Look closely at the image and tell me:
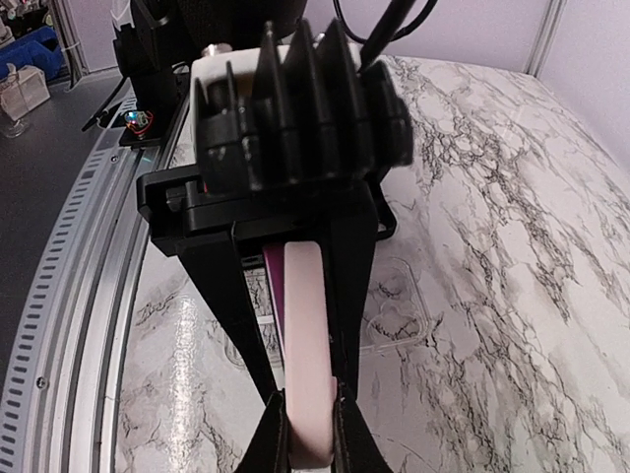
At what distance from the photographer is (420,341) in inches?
9.50

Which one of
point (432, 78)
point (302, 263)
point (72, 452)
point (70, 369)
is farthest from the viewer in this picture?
point (432, 78)

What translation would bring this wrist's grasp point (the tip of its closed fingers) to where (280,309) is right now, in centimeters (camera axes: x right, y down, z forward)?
(-1.0, -2.7, 1.7)

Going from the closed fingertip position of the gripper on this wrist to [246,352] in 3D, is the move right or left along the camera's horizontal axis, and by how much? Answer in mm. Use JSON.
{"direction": "left", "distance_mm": 24}

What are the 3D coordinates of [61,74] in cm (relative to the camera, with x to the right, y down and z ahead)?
(-57.0, -37.0, 58.5)

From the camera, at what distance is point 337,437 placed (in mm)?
72

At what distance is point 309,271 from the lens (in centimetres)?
10.8

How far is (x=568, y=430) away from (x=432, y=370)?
0.137 meters

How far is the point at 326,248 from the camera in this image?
0.123m

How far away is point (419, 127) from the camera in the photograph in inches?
16.45

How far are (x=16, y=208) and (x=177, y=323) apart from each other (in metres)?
0.304

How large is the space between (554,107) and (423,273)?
52.7 cm

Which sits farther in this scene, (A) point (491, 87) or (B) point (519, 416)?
(A) point (491, 87)

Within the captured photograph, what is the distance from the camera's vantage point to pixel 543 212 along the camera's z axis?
33.1 centimetres

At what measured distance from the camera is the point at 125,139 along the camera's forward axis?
38.6cm

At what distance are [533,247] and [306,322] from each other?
0.307 metres

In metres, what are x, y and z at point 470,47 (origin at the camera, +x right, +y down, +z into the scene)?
(0.352, -0.401, 0.599)

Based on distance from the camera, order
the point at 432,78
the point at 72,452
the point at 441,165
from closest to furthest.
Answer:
the point at 72,452, the point at 441,165, the point at 432,78

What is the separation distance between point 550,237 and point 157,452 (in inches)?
16.36

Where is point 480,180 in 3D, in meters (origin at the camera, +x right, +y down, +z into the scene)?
(0.203, -0.062, 0.357)

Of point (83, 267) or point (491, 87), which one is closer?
point (83, 267)

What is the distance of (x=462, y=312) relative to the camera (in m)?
0.255

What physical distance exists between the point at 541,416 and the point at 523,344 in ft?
0.211

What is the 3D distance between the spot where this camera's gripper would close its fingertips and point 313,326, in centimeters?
2.5

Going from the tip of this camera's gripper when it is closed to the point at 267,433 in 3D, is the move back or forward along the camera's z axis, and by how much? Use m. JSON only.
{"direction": "back", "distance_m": 0.024}

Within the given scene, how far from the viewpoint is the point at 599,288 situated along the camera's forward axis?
0.265m
